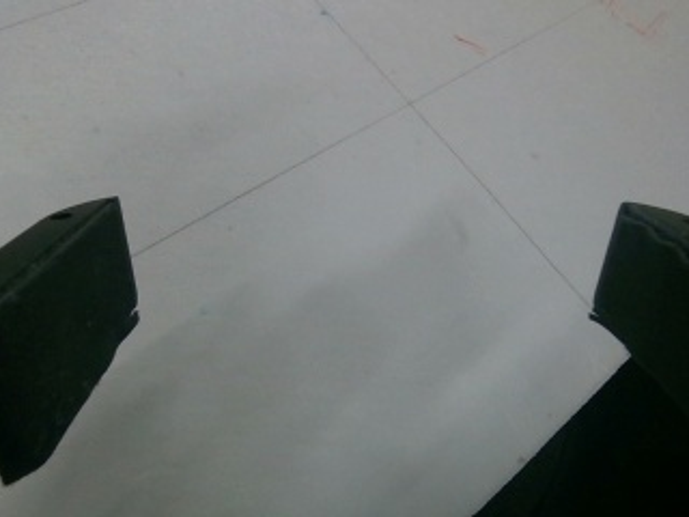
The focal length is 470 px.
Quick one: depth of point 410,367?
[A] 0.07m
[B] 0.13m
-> B
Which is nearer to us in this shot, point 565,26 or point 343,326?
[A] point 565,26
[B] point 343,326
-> B
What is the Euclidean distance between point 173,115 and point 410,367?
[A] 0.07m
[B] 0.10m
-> B
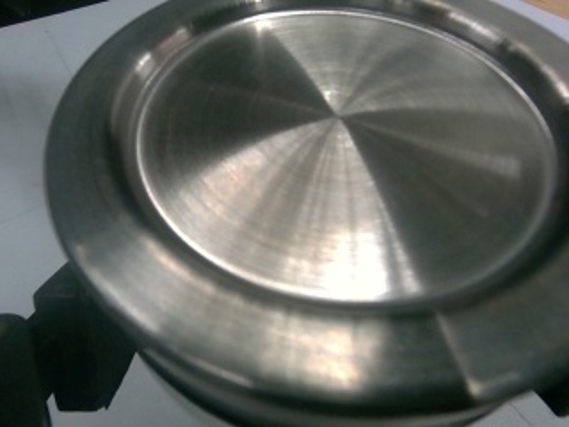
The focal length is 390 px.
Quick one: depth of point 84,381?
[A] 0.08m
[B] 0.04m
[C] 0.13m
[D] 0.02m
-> A
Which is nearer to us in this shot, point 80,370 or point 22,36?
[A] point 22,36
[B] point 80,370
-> B
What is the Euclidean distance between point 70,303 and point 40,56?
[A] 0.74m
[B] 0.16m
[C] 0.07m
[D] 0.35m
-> D
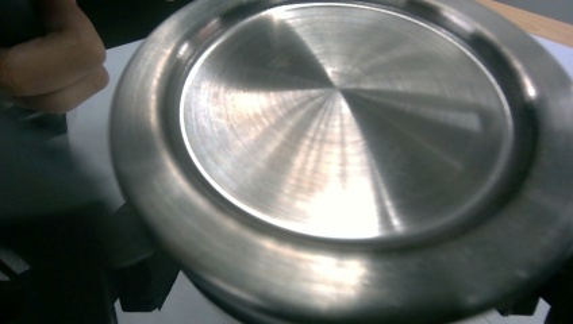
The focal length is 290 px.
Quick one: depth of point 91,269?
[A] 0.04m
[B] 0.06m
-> B
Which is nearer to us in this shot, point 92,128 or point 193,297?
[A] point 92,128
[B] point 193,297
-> B
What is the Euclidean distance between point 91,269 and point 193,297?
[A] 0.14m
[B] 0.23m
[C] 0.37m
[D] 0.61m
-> A
